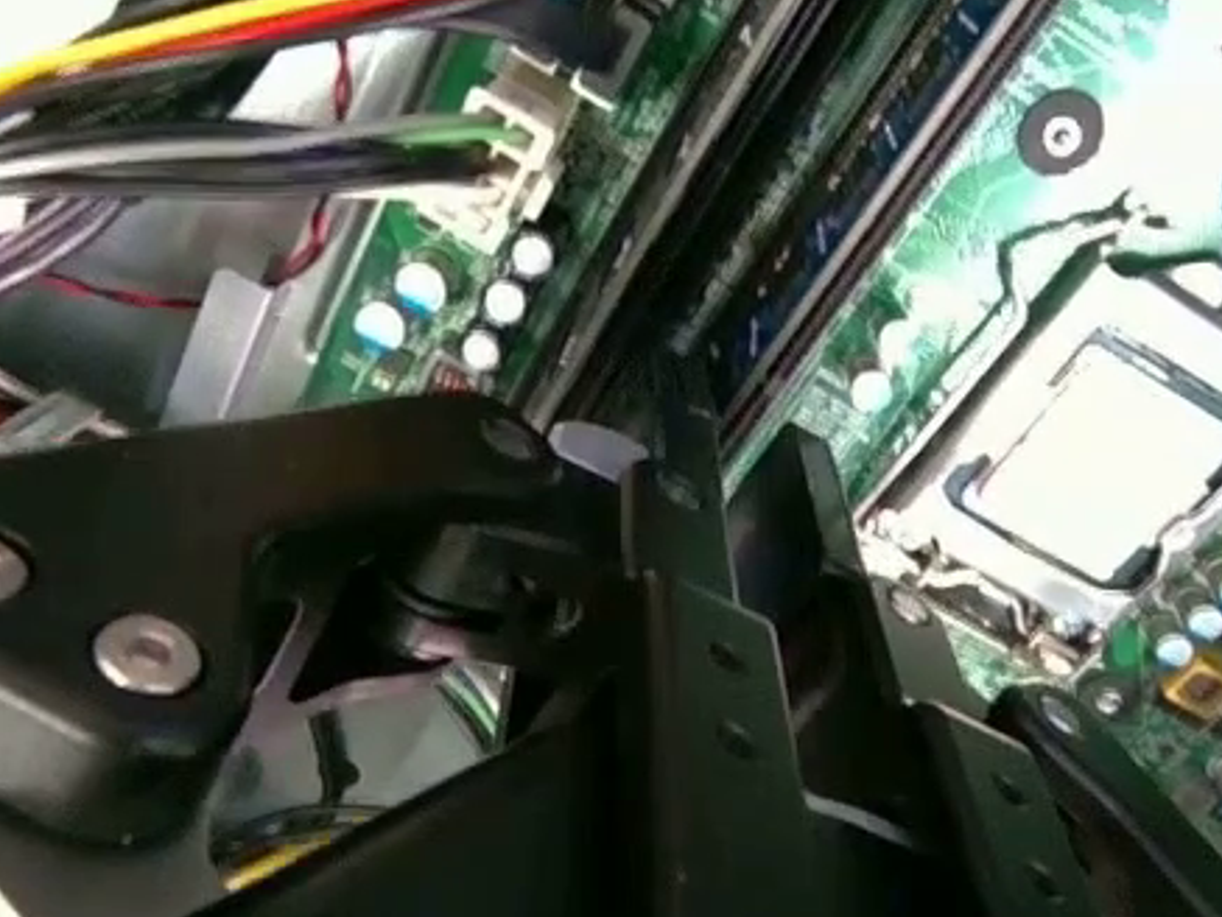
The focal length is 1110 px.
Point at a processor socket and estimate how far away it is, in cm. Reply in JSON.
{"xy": [1131, 420], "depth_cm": 17.2}
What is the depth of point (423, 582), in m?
0.108
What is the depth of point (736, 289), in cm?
16.8
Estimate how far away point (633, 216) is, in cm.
15.8
